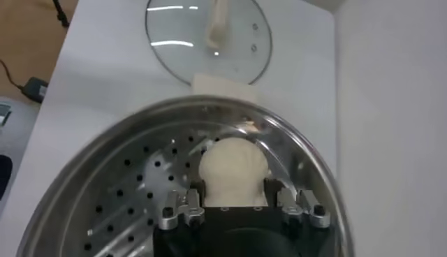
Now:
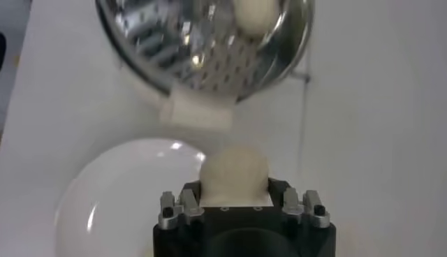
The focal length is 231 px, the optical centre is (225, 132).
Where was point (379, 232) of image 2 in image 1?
out of view
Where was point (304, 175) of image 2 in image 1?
out of view
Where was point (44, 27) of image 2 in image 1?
[14, 240]
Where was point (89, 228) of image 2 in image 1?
out of view
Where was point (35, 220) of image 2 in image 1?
out of view
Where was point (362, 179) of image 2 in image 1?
out of view
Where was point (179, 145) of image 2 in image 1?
out of view
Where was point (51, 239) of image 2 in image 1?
out of view
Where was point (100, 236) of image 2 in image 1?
out of view
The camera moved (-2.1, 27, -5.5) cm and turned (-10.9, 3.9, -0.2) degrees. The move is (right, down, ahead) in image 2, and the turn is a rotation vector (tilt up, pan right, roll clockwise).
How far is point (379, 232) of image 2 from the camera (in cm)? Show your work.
Same point in image 1: out of view, so can't triangulate
Estimated depth: about 50.7 cm
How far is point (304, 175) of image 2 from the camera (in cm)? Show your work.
Same point in image 1: out of view, so can't triangulate
Estimated depth: about 56.0 cm
